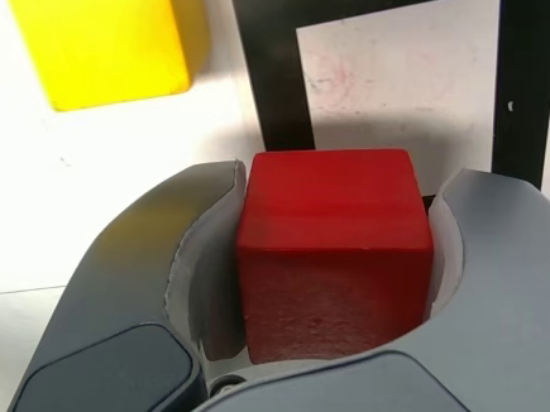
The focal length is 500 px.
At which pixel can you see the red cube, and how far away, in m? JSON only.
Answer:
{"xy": [333, 250], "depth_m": 0.103}

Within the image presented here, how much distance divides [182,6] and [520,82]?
11.2cm

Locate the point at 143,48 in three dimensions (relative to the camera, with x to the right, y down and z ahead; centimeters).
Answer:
(-3.3, -3.9, 12.2)

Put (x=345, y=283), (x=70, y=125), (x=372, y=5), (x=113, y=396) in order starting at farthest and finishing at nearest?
(x=70, y=125) → (x=372, y=5) → (x=345, y=283) → (x=113, y=396)

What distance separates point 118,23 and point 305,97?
2.81 inches

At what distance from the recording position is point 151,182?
190 mm

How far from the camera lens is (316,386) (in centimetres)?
6.0

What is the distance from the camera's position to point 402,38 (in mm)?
159

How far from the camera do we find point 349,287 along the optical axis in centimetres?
10.8

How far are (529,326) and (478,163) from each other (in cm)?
12.7

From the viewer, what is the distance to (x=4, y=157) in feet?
0.61

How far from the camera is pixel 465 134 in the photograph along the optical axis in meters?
0.18

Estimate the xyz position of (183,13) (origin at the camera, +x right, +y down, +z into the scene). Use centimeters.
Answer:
(-2.4, -5.0, 12.7)

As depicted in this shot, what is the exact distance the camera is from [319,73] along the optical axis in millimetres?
166

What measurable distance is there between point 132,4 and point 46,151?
90 millimetres

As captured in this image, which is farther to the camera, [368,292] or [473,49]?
[473,49]

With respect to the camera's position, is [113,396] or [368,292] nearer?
[113,396]

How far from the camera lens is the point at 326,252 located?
4.08 inches
